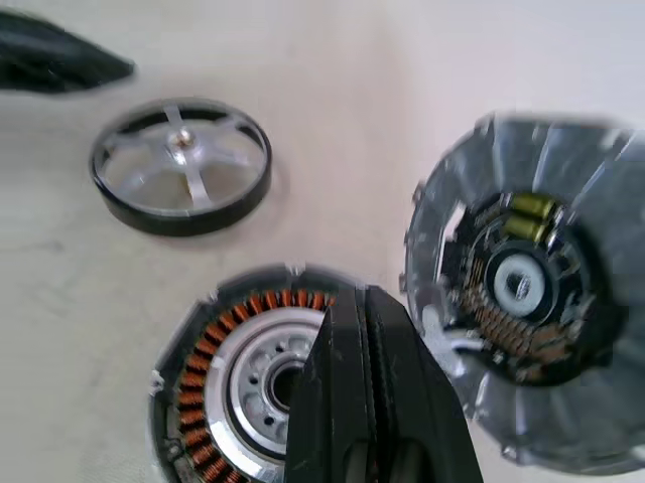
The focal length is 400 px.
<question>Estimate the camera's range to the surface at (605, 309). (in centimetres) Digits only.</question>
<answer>8.3</answer>
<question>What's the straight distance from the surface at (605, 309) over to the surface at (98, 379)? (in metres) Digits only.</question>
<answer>0.159</answer>
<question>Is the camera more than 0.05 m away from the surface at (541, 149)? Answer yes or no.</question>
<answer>Yes.</answer>
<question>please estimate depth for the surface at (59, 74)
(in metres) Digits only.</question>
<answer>0.150</answer>
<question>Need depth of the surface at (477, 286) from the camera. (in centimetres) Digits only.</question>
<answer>11.9</answer>
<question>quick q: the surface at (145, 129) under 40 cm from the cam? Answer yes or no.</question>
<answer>Yes.</answer>
